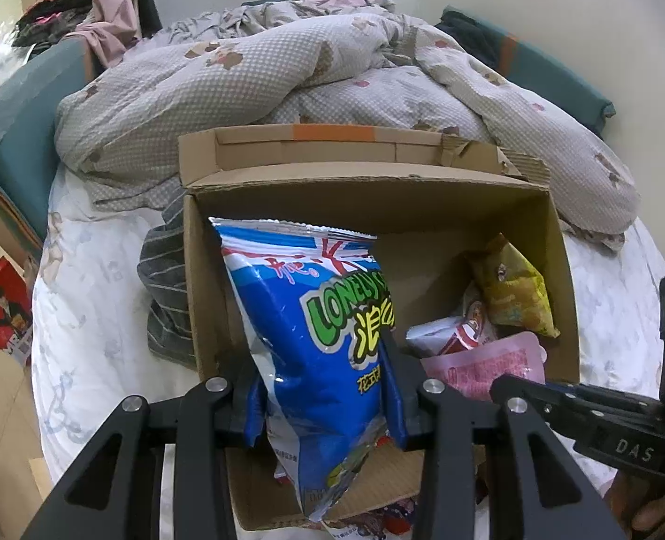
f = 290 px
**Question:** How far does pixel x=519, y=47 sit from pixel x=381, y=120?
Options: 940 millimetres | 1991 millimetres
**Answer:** 940 millimetres

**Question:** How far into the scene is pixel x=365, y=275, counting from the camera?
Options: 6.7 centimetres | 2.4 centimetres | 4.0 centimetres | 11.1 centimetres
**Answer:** 11.1 centimetres

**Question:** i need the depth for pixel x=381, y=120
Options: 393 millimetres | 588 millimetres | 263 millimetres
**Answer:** 393 millimetres

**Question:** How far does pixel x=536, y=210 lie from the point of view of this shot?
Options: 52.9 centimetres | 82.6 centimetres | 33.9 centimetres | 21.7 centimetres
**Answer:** 21.7 centimetres

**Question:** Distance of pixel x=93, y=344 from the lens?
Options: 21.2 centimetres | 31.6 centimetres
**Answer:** 21.2 centimetres

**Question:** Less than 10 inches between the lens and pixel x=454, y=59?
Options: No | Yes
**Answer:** No

